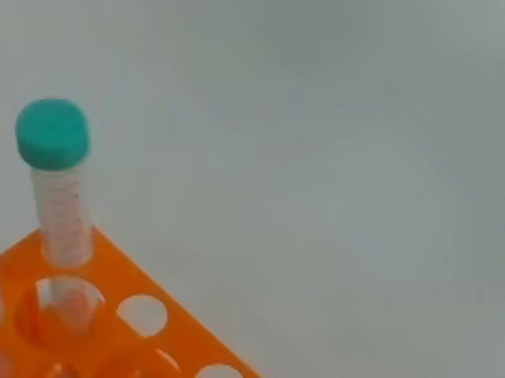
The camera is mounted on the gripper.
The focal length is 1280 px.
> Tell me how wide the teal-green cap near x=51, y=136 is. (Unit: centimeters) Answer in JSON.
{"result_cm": 2.0}
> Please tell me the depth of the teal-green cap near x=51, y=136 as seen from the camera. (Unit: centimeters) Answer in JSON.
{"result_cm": 36.1}
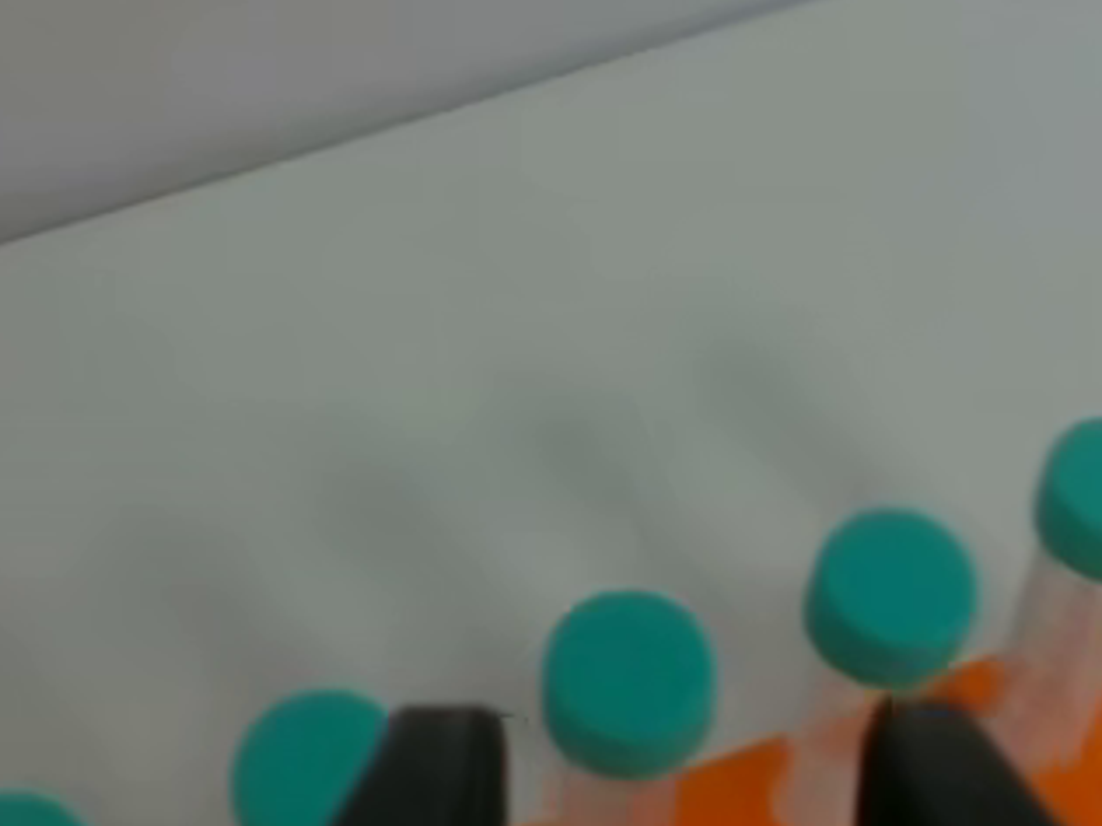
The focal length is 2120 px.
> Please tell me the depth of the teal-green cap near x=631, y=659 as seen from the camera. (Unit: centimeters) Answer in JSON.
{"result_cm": 24.5}
